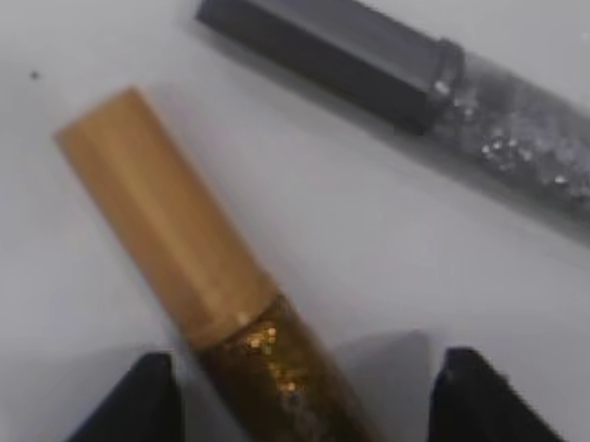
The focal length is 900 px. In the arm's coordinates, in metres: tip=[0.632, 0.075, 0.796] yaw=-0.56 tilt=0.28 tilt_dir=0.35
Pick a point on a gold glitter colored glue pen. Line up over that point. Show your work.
Gold glitter colored glue pen: at (250, 353)
Where the gripper would land: (301, 377)
Gap right in the image ≈ -0.008 m
Gap up in the image ≈ 0.008 m
Image right, in the arm's axes = (cos(yaw), sin(yaw)) = (cos(-0.56), sin(-0.56)) = (0.847, -0.531)
Image up, in the arm's axes = (-sin(yaw), cos(yaw)) = (0.531, 0.847)
Move = gap right · image right + gap up · image up = -0.008 · (0.847, -0.531) + 0.008 · (0.531, 0.847) = (-0.003, 0.011) m
New position = tip + move = (0.632, 0.075) + (-0.003, 0.011) = (0.629, 0.086) m
Distance to move = √((-0.003)² + 0.011²) = 0.011 m
Lined up already (within 0.02 m)? 0.011 < 0.02, so yes
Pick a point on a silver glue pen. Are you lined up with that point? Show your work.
Silver glue pen: at (581, 178)
Where the gripper would land: (301, 377)
Gap right in the image ≈ 0.037 m
Gap up in the image ≈ 0.026 m
Image right, in the arm's axes = (cos(yaw), sin(yaw)) = (cos(-0.56), sin(-0.56)) = (0.847, -0.531)
Image up, in the arm's axes = (-sin(yaw), cos(yaw)) = (0.531, 0.847)
Move = gap right · image right + gap up · image up = 0.037 · (0.847, -0.531) + 0.026 · (0.531, 0.847) = (0.045, 0.002) m
New position = tip + move = (0.632, 0.075) + (0.045, 0.002) = (0.677, 0.077) m
Distance to move = √(0.045² + 0.002²) = 0.045 m
Lined up (within 0.02 m)? 0.045 ≥ 0.02, so no
